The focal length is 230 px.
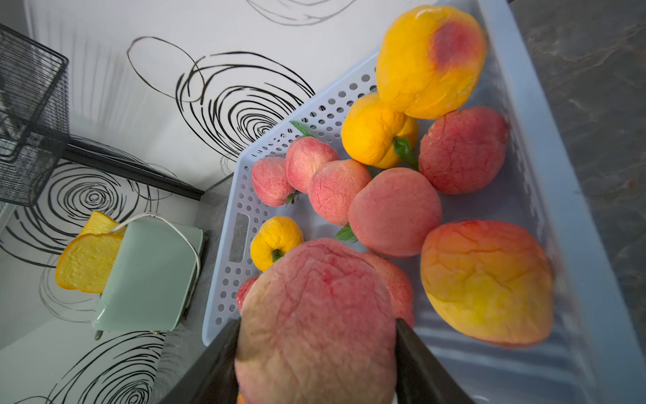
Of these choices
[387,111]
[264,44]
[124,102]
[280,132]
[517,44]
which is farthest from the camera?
[124,102]

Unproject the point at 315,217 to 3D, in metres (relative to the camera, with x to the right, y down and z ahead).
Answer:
(-0.001, 0.022, 0.317)

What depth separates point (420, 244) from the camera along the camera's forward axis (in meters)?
0.164

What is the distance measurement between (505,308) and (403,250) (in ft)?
0.217

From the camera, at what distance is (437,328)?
17.5 centimetres

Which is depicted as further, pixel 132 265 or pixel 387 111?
pixel 132 265

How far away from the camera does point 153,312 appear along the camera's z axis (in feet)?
1.621

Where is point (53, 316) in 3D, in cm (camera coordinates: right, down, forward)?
(-61.5, 25.3, 52.7)

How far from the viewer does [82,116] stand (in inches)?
20.15

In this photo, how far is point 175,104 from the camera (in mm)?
454

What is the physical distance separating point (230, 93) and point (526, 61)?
41.5 centimetres

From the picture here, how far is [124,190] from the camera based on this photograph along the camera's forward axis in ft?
2.170

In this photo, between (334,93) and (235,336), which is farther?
(334,93)

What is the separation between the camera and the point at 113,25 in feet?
1.074

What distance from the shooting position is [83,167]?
0.609 m

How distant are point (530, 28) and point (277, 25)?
0.902 feet

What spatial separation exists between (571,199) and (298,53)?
342 millimetres

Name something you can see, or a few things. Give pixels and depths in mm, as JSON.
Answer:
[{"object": "basket", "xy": [265, 139], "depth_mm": 323}, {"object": "pink peach", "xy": [314, 280], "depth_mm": 84}]
